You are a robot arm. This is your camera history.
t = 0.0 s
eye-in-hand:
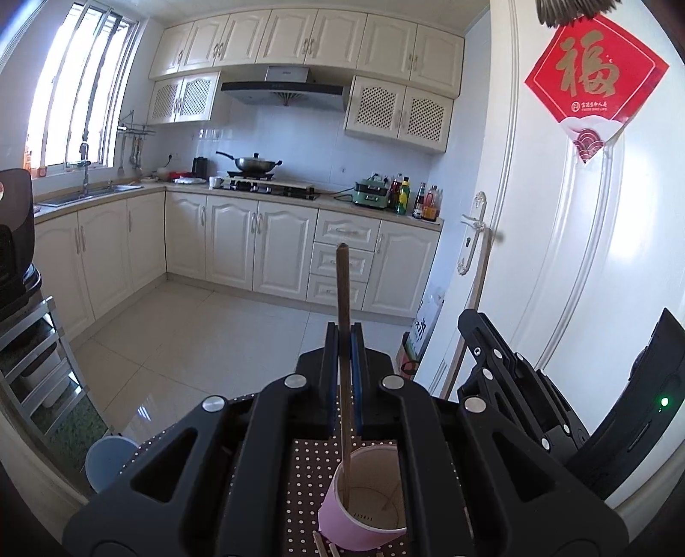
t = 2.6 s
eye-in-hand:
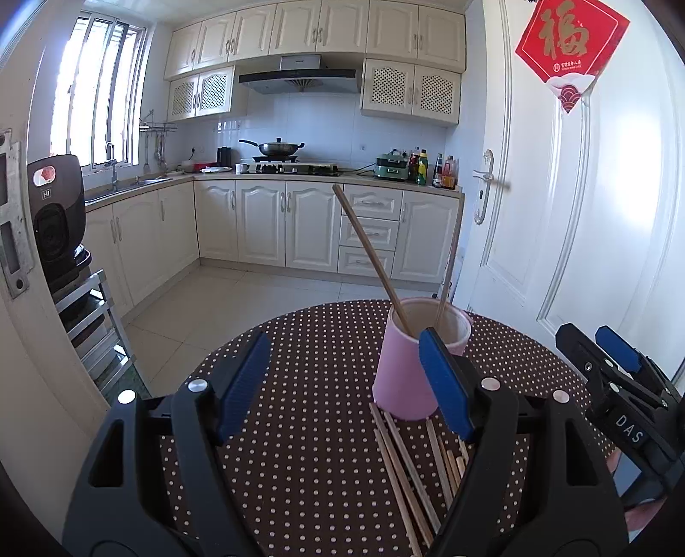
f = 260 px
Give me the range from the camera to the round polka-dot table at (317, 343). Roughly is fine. 0.3 meters
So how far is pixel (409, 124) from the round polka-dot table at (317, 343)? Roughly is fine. 2.0 meters
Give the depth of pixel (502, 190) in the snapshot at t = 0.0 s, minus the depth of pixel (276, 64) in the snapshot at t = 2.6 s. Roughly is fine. -1.0 meters
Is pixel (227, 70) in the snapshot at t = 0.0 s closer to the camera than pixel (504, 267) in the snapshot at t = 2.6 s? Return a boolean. false
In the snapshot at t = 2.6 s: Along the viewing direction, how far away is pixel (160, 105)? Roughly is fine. 1.6 meters
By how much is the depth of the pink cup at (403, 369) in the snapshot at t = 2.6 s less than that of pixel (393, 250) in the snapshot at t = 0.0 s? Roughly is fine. 1.4 meters
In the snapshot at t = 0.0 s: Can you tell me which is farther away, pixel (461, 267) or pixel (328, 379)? pixel (461, 267)
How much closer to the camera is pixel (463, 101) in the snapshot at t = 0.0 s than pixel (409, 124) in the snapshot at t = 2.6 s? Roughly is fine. 0.5 meters
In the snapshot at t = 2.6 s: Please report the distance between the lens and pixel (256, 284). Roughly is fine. 1.8 meters
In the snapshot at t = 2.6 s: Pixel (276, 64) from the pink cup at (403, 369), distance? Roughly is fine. 2.2 meters
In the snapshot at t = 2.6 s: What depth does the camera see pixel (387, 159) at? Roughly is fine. 1.7 meters
